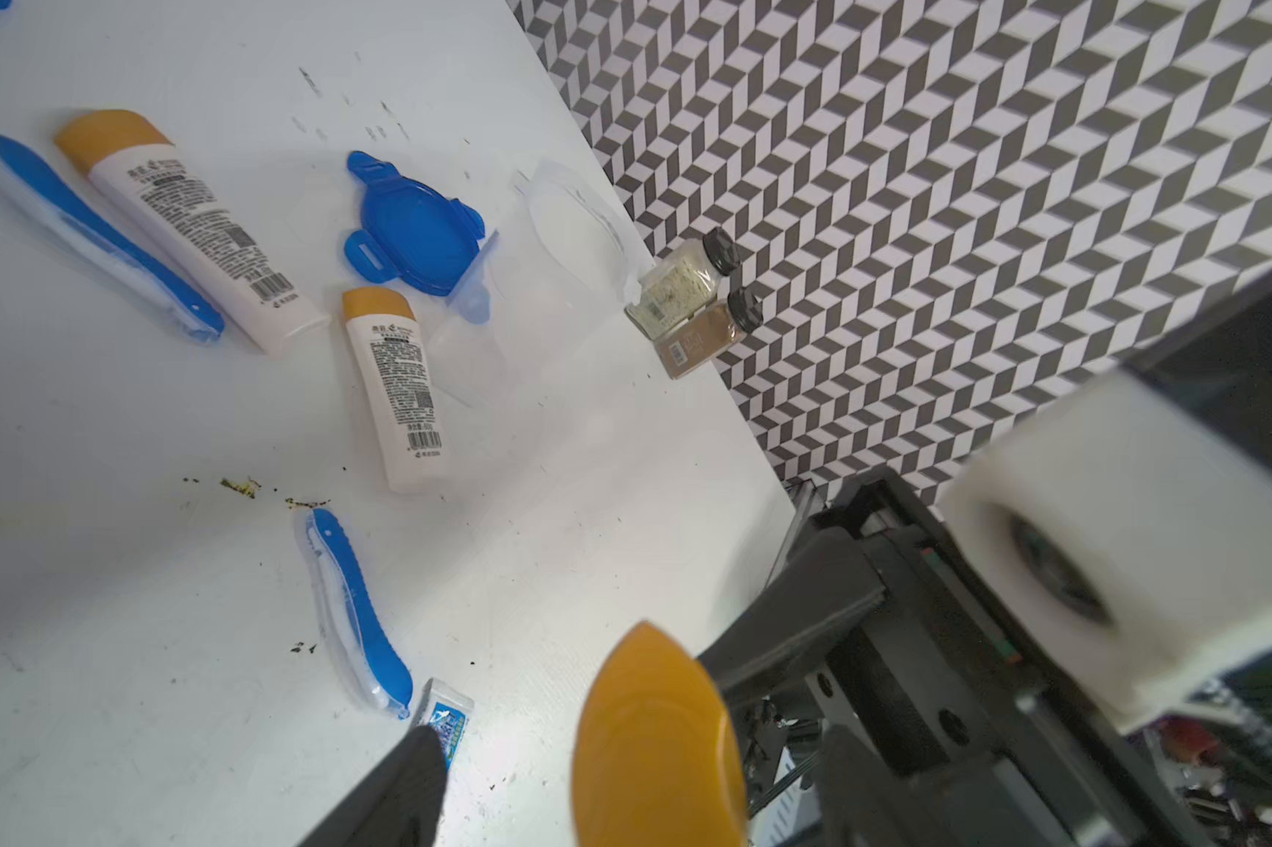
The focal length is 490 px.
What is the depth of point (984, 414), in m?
0.565
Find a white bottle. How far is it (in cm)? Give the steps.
Location: (115, 147)
Opposite edges: (168, 252), (217, 200)
Size in pixels = sqrt((217 - 168)^2 + (252 - 200)^2) = 71 px
Actual size: about 3.5 cm
Distance = focal length * actual size / size in pixels = 490 * 3.5 / 71 = 24.2 cm
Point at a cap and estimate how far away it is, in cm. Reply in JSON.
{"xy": [714, 236], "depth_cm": 47.4}
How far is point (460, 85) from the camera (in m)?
0.466
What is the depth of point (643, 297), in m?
0.509
